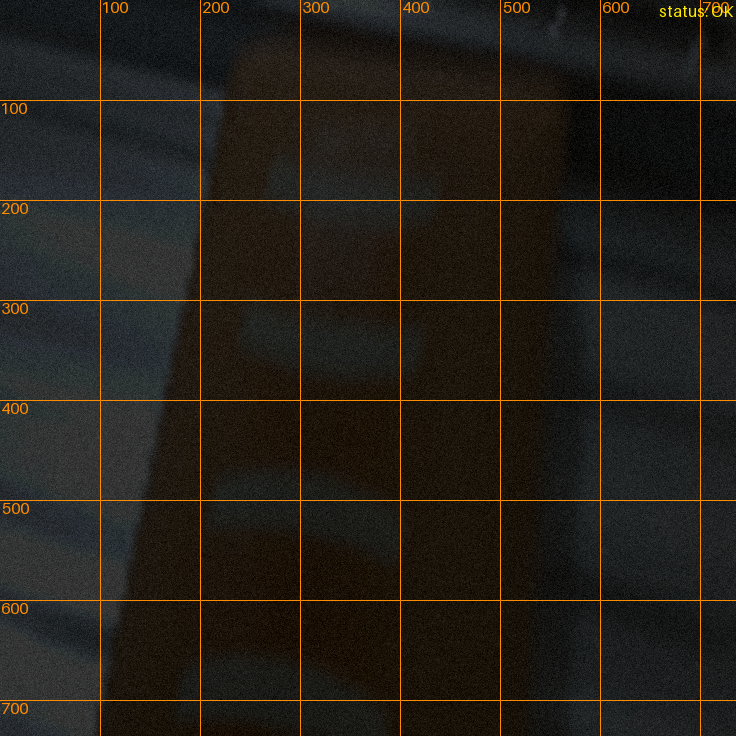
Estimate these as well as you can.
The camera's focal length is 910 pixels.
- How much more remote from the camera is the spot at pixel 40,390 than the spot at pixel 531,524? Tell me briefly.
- My estimate is 30 mm.
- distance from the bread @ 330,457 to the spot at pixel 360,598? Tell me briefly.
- Best guess: 12 mm.
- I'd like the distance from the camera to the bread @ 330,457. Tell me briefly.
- I'd say 98 mm.
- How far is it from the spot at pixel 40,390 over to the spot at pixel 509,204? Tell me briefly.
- 71 mm or so.
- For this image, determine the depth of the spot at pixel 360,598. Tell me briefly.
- The camera is 93 mm from the spot at pixel 360,598.
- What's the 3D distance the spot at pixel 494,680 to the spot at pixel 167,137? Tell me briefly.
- Approximately 84 mm.
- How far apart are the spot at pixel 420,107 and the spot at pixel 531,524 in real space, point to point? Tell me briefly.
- Best guess: 40 mm.
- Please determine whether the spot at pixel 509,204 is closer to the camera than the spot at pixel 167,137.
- Yes.
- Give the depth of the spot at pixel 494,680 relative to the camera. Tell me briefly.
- Depth: 96 mm.
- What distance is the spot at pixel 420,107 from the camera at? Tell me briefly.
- I'd estimate 114 mm.
